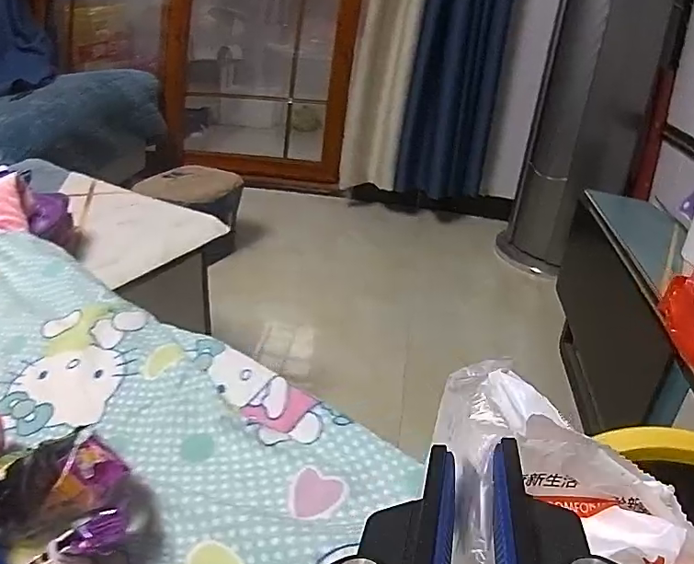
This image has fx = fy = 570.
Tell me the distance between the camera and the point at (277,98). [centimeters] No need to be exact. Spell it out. two hundred forty-four centimetres
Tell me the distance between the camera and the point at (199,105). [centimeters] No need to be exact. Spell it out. two hundred fifty-one centimetres
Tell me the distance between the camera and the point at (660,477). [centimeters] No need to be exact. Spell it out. thirty-nine centimetres
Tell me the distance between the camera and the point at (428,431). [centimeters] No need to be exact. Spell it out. one hundred fifteen centimetres
